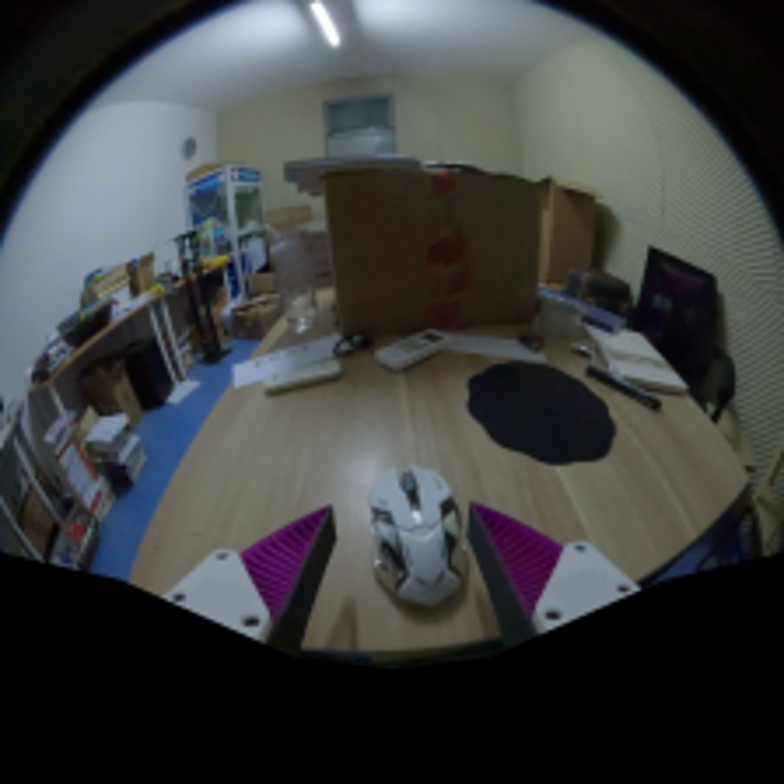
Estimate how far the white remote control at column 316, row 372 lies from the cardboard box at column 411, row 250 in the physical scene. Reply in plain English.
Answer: Around 264 mm.
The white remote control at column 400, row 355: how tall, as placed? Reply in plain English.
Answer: Its top is 17 mm up.
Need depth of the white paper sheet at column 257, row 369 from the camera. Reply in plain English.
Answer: Looks like 498 mm.
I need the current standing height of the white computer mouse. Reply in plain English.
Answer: It stands 40 mm high.
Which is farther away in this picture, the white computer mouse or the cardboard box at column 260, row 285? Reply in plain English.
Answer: Looks like the cardboard box.
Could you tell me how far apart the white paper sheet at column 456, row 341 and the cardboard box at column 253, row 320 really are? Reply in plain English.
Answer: About 2410 mm, straight-line.
